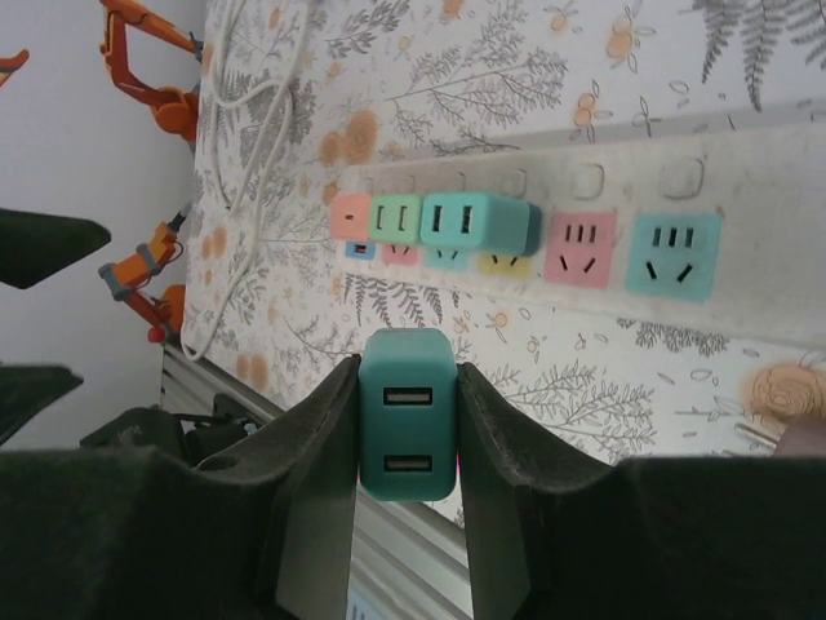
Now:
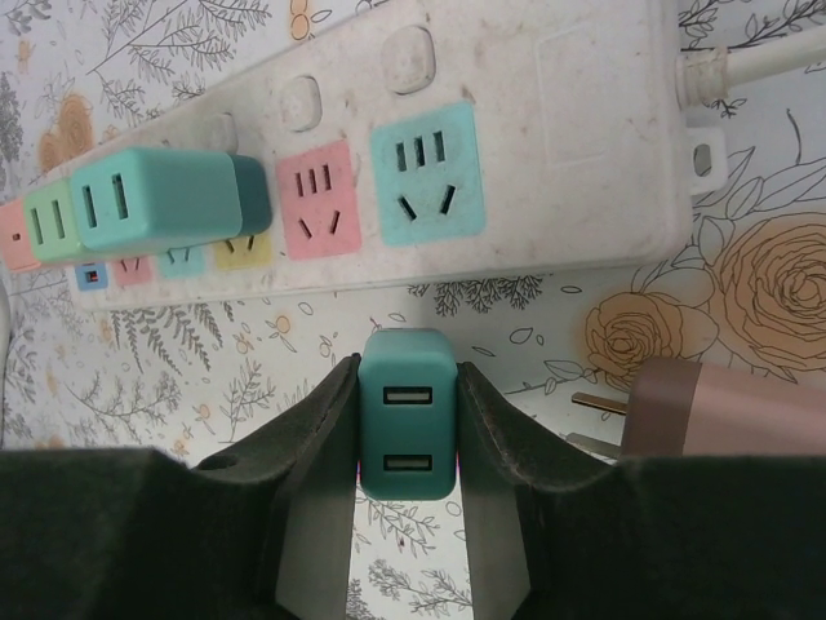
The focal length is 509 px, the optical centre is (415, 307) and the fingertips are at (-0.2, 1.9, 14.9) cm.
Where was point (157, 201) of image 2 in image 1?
[491, 228]
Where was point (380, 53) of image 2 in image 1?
[661, 167]
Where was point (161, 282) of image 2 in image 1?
[424, 268]
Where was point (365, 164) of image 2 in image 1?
[626, 234]
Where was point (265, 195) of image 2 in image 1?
[537, 233]
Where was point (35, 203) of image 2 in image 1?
[384, 202]
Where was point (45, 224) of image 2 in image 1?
[388, 218]
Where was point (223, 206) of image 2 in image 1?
[517, 236]
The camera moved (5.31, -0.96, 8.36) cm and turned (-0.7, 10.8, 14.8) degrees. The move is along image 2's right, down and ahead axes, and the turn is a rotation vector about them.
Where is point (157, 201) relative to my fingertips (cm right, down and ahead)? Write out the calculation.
In image 1: (491, 228)
Lens distortion: small
Corrected for the turn = (491, 228) rotated by (0.7, -10.8, -14.8) degrees = (372, 218)
Parallax in x = 372 − 157 = 215 px
Pixels from centre = 372 − 415 = -43 px
Depth = (focal length × move right − pixels from centre × move ahead) ÷ parallax = (509 × 5.31 − (-43) × 8.36) ÷ 215 = (2702.79 − (-359.48)) ÷ 215 = 3062.27 ÷ 215 = 14.2 cm
Right of the camera = (x − centre x) × depth ÷ focal length = (157 − 415) × 14.2 ÷ 509 = -7.2 cm
Down from the camera = (y − centre y) × depth ÷ focal length = (201 − 307) × 14.2 ÷ 509 = -3.0 cm
Offset = (right, down, depth) − fingertips = (-7.2, -3.0, 14.2) − (-0.2, 1.9, 14.9) = (-7.0, -4.9, -0.7) cm
Would the fingertips close on that exact spot? no
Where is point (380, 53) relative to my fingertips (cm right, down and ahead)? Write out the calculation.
In image 1: (661, 167)
Lens distortion: small
Corrected for the turn = (661, 167) rotated by (0.7, -10.8, -14.8) degrees = (512, 126)
Parallax in x = 512 − 380 = 132 px
Pixels from centre = 512 − 415 = 97 px
Depth = (focal length × move right − pixels from centre × move ahead) ÷ parallax = (509 × 5.31 − 97 × 8.36) ÷ 132 = (2702.79 − 810.92) ÷ 132 = 1891.87 ÷ 132 = 14.3 cm
Right of the camera = (x − centre x) × depth ÷ focal length = (380 − 415) × 14.3 ÷ 509 = -1.0 cm
Down from the camera = (y − centre y) × depth ÷ focal length = (53 − 307) × 14.3 ÷ 509 = -7.1 cm
Offset = (right, down, depth) − fingertips = (-1.0, -7.1, 14.3) − (-0.2, 1.9, 14.9) = (-0.8, -9.0, -0.6) cm
Would the fingertips close on that exact spot? no
